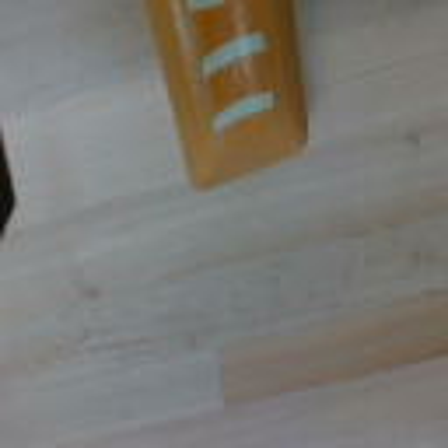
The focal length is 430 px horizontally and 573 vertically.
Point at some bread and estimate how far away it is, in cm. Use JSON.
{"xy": [232, 85], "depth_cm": 13.8}
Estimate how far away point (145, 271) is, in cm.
19.7
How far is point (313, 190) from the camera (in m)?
0.185
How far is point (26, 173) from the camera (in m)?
0.173
